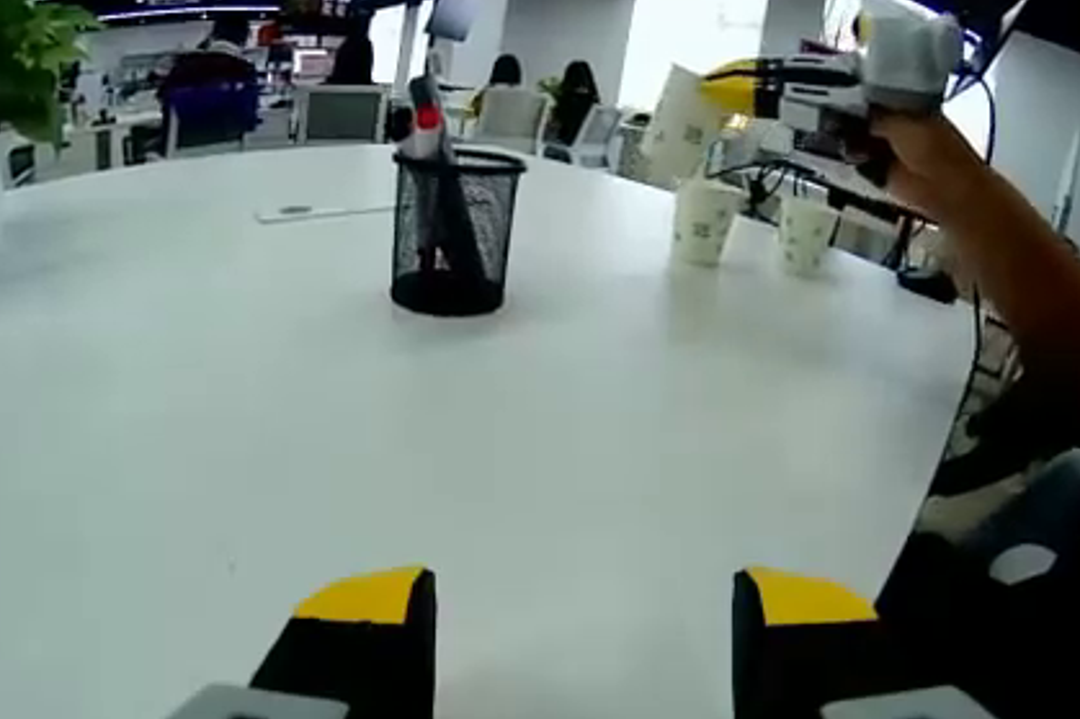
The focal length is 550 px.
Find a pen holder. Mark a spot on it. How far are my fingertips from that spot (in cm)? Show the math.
Where the fingertips would meet: pixel (559, 550), depth: about 12.4 cm
Pen holder: pixel (452, 212), depth: about 32.5 cm
Ahead = object depth - fingertip depth = 32.5 - 12.4 = 20.1 cm
Right of the fingertips: about -7.0 cm
Down from the fingertips: about -12.9 cm
Distance = sqrt(ahead^2 + right^2 + down^2) = sqrt(20.1^2 + (-7.0)^2 + (-12.9)^2) = 24.9 cm
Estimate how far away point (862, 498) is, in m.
0.232
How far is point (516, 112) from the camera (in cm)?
327.9
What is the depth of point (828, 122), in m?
0.334
